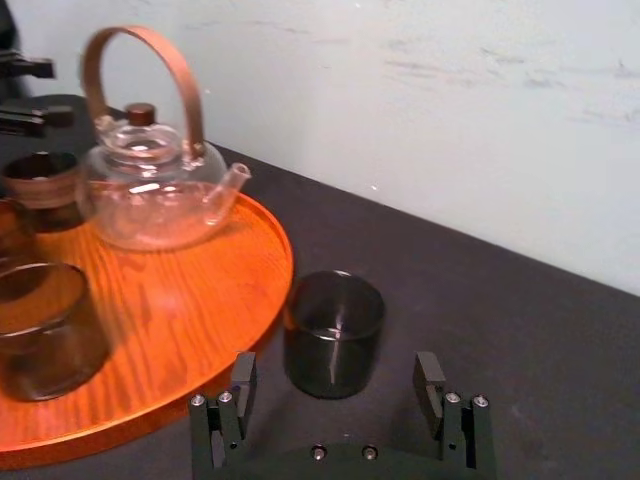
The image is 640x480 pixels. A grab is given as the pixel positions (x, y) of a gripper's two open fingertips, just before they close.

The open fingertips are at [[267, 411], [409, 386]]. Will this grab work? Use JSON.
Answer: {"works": false, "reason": "slips"}

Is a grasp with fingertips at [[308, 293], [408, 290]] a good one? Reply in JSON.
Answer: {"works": false, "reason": "slips"}

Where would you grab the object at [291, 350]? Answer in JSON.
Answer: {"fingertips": [[269, 326], [396, 343]]}

